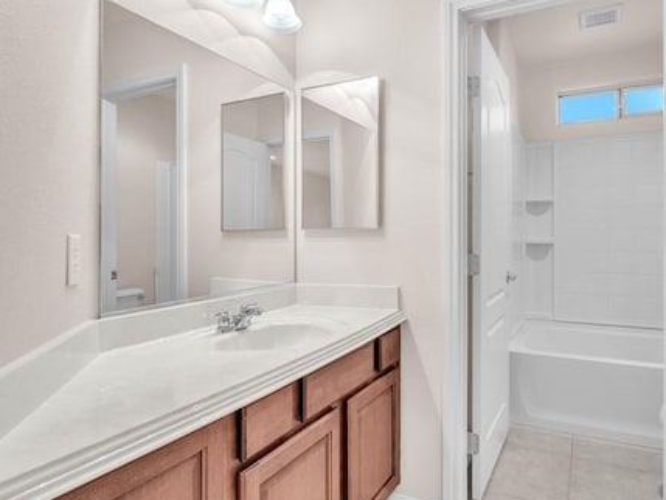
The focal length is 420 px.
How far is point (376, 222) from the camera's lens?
1.86m

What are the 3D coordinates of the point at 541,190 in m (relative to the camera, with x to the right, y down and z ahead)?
(1.76, -0.50, 3.29)

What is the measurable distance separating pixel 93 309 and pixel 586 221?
3.26m

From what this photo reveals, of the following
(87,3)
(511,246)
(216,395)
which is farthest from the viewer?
(511,246)

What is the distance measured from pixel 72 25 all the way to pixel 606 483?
8.79 feet

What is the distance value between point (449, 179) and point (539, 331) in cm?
211

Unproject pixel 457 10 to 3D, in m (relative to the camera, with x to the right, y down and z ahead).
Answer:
(0.52, -1.00, 1.64)

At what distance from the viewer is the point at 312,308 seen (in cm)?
201

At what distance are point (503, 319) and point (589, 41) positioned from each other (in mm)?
2207

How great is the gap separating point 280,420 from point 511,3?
67.7 inches

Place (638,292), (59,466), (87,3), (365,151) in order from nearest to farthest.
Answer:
(59,466), (87,3), (365,151), (638,292)

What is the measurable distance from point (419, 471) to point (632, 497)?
3.22ft

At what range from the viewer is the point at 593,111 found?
3113 mm

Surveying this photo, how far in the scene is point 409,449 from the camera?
1.85m

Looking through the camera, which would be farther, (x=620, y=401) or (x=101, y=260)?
(x=620, y=401)

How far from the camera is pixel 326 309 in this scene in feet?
6.40

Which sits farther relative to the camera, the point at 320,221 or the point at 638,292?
the point at 638,292

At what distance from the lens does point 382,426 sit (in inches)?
67.2

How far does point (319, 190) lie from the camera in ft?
6.72

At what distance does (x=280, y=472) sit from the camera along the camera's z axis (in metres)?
1.17

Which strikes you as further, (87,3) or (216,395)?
(87,3)

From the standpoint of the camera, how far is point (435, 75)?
1701mm

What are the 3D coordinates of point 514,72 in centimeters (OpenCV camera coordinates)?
(140, -137, 299)
